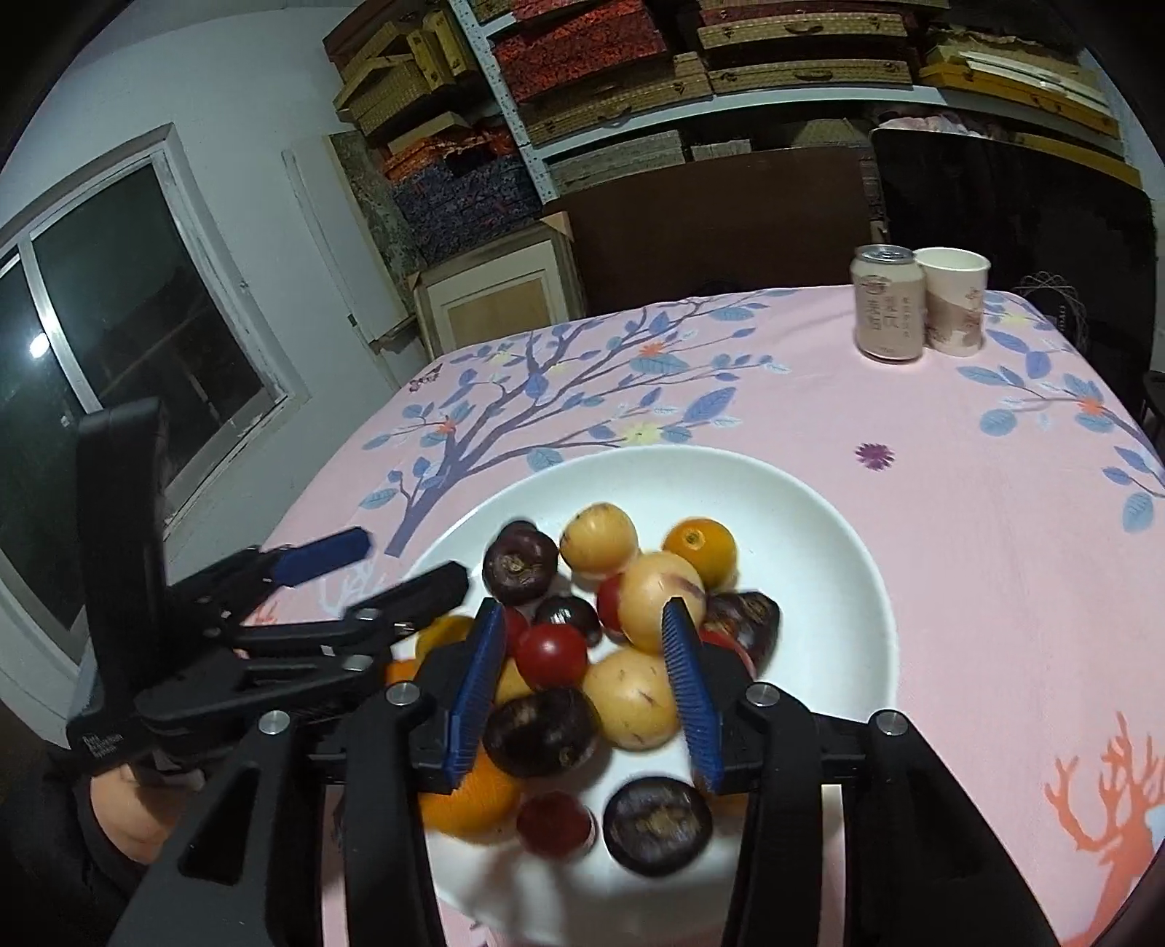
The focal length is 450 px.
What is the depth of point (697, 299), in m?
0.498
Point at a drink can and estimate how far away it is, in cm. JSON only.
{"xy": [887, 277], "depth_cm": 25.7}
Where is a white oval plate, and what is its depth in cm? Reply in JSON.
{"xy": [835, 659], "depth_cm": 15.5}
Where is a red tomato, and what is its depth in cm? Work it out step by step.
Location: (552, 653)
Edges: (515, 658), (587, 652)
Apparent size = √((587 - 515)² + (658 - 652)²) = 72 px
Physical size ≈ 2.9 cm
Distance from the camera = focal length × physical size / apparent size = 450 × 2.9 / 72 = 18.1 cm
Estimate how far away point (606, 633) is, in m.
0.212
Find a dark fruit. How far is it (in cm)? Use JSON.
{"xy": [657, 823], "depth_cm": 12.1}
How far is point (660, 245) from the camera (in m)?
1.075
